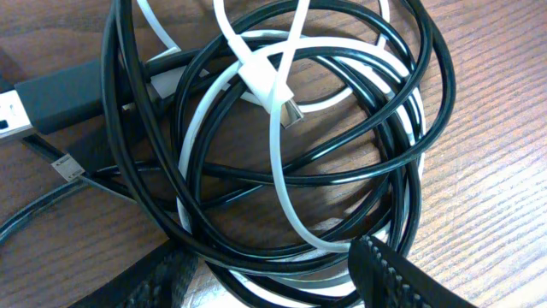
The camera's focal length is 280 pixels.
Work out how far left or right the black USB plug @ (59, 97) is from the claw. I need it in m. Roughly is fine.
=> left 0.06
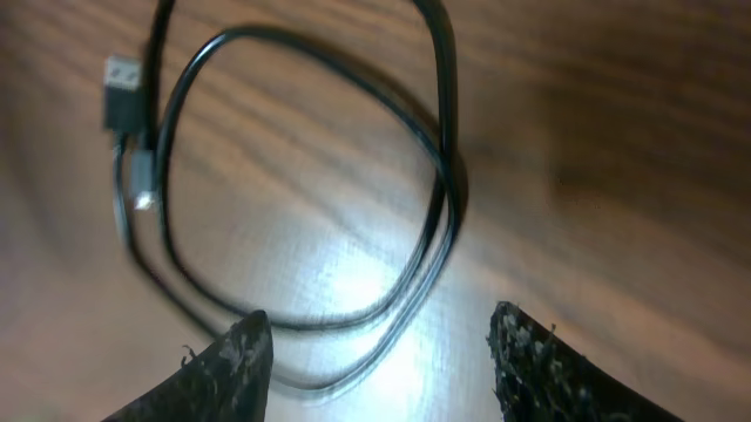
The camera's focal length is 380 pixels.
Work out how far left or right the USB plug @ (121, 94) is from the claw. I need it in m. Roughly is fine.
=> left 0.12
